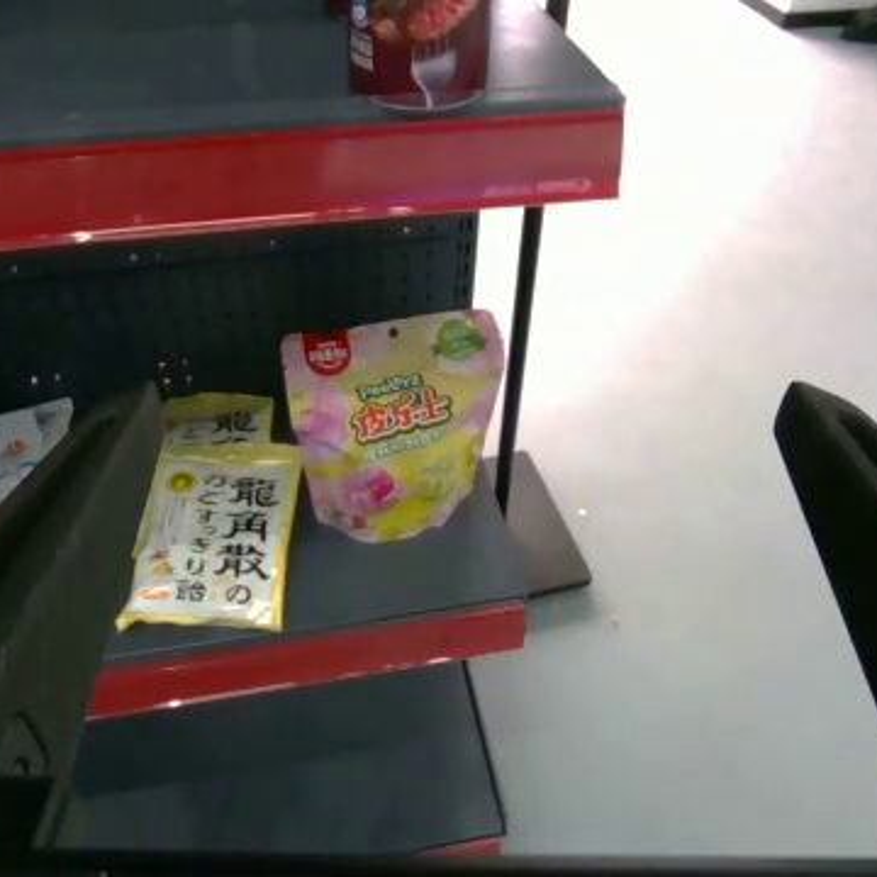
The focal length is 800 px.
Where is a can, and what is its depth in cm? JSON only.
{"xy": [415, 37], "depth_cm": 34.0}
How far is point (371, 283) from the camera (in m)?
0.801
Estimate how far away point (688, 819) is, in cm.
104.8
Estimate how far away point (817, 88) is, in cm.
273.5
